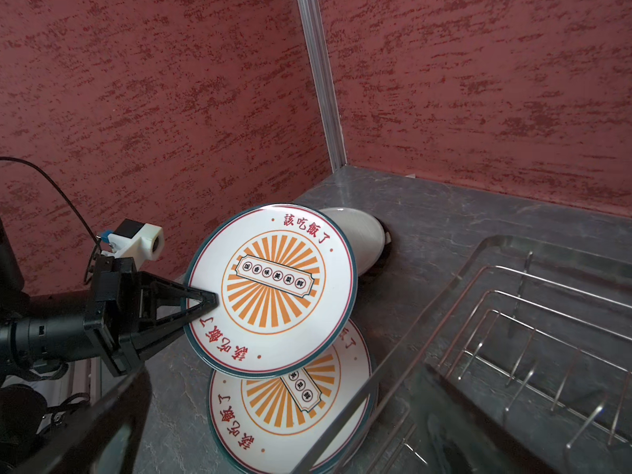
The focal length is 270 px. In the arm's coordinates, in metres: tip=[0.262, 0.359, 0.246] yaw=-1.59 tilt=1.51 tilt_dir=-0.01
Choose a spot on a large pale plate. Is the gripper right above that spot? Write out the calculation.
Large pale plate: pixel (275, 262)
Spot straight below the gripper: below the image
Offset right in the image ≈ -0.025 m
Offset up in the image ≈ 0.180 m
Image right, in the arm's axes = (cos(yaw), sin(yaw)) = (cos(-1.59), sin(-1.59)) = (-0.019, -1.000)
Image up, in the arm's axes = (-sin(yaw), cos(yaw)) = (1.000, -0.019)
Move = offset right · image right + offset up · image up = -0.025 · (-0.019, -1.000) + 0.180 · (1.000, -0.019) = (0.180, 0.022) m
New position = tip + move = (0.262, 0.359) + (0.180, 0.022) = (0.442, 0.381) m
Distance to move = √(0.180² + 0.022²) = 0.181 m
Lined up (within 0.02 m)? 0.181 ≥ 0.02, so no
